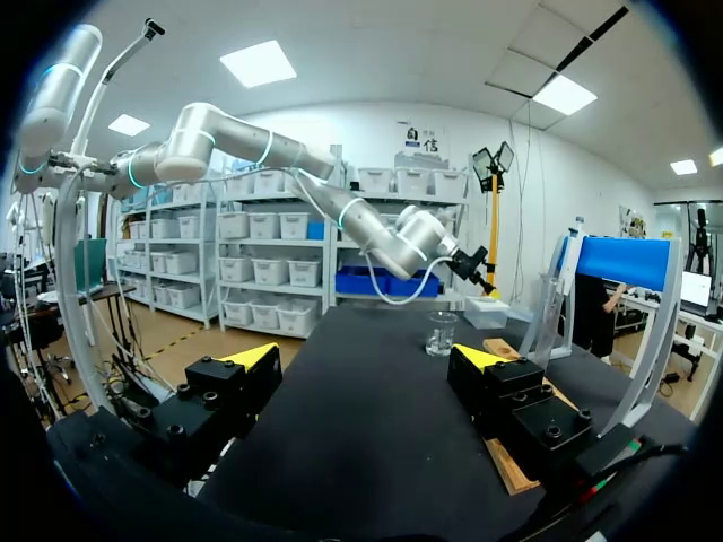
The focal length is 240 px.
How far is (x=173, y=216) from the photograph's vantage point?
2483mm

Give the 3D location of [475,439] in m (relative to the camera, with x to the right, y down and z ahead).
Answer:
(0.136, 0.219, 0.213)

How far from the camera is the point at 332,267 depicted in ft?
6.477

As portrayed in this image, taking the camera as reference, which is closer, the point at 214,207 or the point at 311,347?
the point at 311,347

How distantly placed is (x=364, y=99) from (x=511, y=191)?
199.5 cm

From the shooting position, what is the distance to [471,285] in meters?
2.379

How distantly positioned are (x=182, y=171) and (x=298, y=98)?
257.4 cm

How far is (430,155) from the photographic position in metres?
2.316

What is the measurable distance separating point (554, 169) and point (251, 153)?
11.005 ft

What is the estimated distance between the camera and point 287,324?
2005mm

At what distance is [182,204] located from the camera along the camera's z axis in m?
2.032

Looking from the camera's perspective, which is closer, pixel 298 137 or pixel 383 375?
pixel 383 375

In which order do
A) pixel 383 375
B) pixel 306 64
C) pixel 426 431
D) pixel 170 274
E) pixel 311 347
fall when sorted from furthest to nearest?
pixel 170 274 > pixel 306 64 > pixel 311 347 > pixel 383 375 > pixel 426 431

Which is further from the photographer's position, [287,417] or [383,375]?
[383,375]

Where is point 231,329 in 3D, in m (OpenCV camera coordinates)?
(-1.438, 0.695, 2.179)

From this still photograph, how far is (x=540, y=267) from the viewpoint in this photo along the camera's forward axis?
7.626ft

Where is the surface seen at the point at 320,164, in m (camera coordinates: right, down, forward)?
(-0.136, -0.294, 0.653)

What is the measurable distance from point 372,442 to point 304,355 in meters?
0.259

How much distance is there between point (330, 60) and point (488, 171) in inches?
68.69

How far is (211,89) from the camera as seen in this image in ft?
5.632

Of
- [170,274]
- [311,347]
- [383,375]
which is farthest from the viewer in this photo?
[170,274]

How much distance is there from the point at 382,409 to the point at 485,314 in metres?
0.434

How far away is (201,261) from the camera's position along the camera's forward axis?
2016 millimetres
